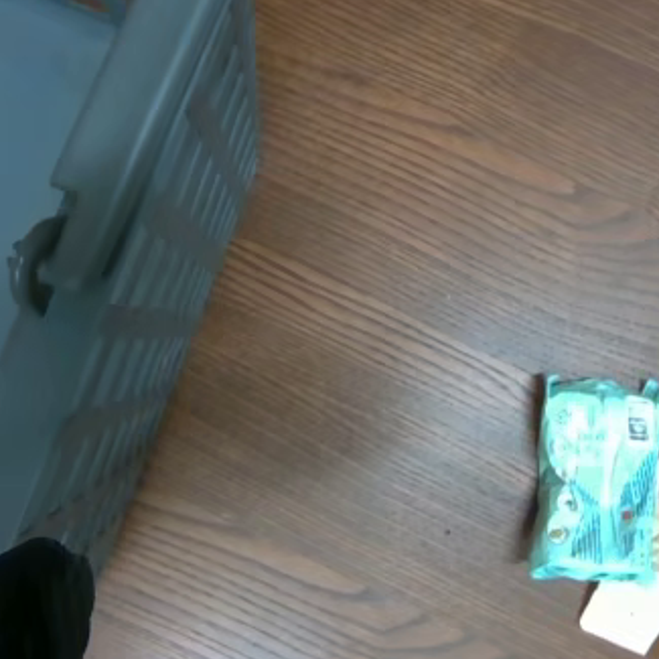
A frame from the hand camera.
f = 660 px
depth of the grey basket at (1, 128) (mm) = 382
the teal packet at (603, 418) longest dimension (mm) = 117
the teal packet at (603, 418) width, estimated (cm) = 7.0
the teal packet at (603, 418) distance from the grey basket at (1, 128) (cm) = 39.3
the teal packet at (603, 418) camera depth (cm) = 38.9
